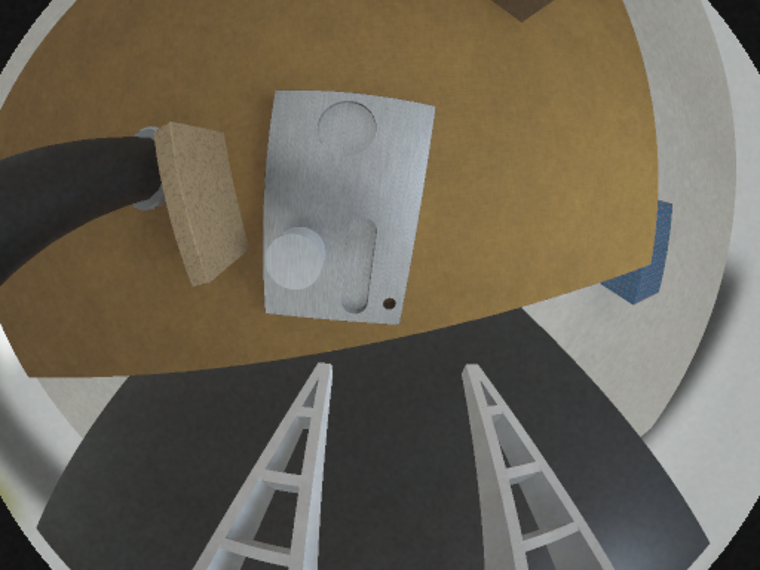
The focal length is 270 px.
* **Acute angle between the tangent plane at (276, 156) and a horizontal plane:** 0 deg
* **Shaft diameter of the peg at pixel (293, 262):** 4.9 cm
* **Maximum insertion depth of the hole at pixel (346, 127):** 0.7 cm
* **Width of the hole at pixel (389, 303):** 1.3 cm
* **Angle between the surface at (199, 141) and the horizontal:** 90 deg
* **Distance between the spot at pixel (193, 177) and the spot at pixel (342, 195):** 12.5 cm
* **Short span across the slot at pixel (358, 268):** 2.6 cm
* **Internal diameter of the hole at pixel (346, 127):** 5.0 cm
